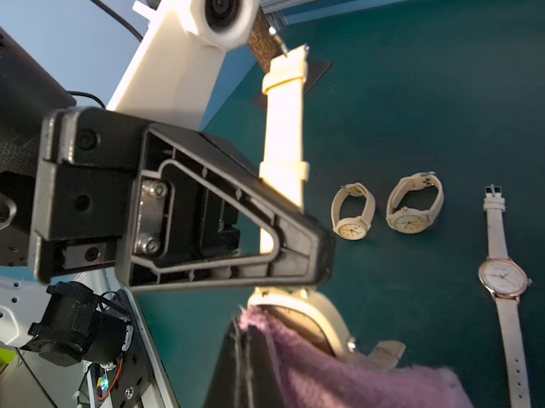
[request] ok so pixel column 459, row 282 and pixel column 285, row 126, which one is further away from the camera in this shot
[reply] pixel column 459, row 282
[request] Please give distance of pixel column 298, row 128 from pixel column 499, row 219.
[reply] 288 millimeters
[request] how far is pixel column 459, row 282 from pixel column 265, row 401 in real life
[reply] 276 millimeters
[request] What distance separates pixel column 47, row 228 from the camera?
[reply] 90 millimeters
